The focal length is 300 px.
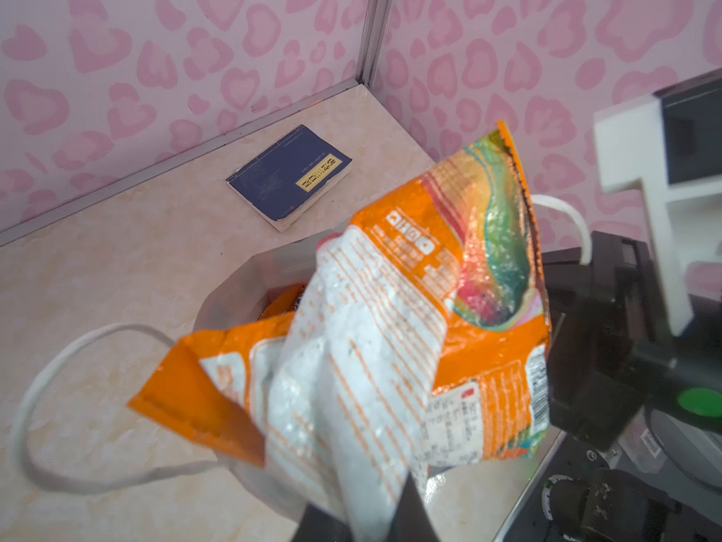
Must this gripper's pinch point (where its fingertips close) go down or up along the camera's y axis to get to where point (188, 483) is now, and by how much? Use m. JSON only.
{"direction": "down", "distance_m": 0.187}

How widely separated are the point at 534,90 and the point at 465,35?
14.9 centimetres

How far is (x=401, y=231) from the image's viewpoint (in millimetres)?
87

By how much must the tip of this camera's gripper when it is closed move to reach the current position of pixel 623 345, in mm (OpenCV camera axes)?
(111, -21, 32)

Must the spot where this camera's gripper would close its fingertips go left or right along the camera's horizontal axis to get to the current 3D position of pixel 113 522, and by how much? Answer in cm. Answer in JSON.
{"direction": "left", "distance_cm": 27.5}

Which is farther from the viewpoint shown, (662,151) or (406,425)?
(662,151)

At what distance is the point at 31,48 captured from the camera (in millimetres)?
333

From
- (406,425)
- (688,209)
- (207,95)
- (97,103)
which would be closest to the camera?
(406,425)

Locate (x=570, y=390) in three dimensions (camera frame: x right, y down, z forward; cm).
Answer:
(10.3, 5.4, 14.8)

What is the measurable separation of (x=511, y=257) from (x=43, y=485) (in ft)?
1.71

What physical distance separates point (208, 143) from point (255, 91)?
12.4 centimetres

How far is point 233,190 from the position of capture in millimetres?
517

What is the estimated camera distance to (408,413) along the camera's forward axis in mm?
69

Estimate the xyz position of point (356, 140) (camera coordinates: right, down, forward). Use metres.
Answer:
(-0.010, -0.246, 0.611)

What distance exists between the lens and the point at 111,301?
0.42 m

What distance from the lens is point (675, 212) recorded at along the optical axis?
0.12 meters

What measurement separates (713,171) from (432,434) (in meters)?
0.13

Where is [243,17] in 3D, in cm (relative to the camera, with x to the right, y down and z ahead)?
(-17.6, -35.5, 45.4)

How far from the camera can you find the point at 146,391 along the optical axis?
0.08 m

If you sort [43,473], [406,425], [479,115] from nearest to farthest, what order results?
[406,425] → [43,473] → [479,115]

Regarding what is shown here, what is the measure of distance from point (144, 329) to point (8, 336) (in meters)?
0.15

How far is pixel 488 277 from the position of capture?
90 mm

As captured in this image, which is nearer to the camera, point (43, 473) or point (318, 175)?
point (43, 473)

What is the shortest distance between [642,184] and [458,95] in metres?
0.55

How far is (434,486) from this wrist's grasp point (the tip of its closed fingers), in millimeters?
400

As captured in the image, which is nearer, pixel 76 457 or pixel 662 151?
pixel 662 151

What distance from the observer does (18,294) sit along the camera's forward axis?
401 millimetres
